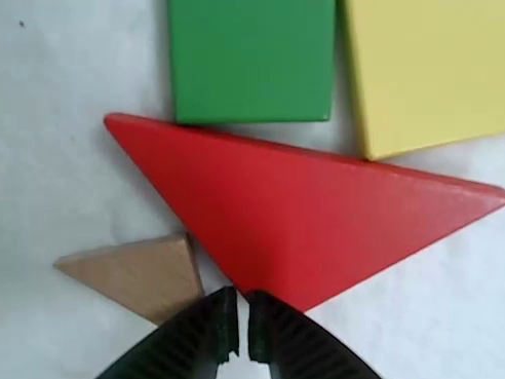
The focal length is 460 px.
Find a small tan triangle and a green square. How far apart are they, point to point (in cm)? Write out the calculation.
Small tan triangle: at (140, 273), depth: about 12.0 cm
Green square: at (248, 57), depth: about 9.5 cm
Gap in the image plane: about 5.4 cm
Depth gap = 12.0 - 9.5 = 2.5 cm
Distance = sqrt(gap in the image plane^2 + depth gap^2) = sqrt(5.4^2 + 2.5^2) = 6.0 cm
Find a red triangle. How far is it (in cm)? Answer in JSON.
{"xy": [299, 221], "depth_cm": 10.9}
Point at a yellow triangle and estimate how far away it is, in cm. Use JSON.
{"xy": [442, 67], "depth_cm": 9.5}
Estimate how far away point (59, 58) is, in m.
0.107
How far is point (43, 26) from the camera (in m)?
0.105
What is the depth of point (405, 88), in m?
0.095
